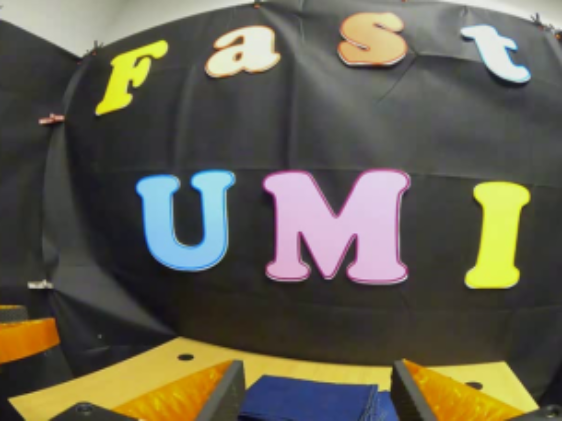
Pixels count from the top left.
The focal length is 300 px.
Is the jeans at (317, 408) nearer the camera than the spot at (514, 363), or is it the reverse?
jeans at (317, 408)
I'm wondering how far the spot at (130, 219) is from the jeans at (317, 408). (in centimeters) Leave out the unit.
79.6
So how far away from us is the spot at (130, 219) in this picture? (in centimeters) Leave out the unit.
86.6
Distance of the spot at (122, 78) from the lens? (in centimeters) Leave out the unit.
95.6
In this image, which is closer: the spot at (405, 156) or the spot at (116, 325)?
spot at (405, 156)
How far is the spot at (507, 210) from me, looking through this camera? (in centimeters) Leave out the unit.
59.8
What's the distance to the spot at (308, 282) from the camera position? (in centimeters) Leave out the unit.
71.9
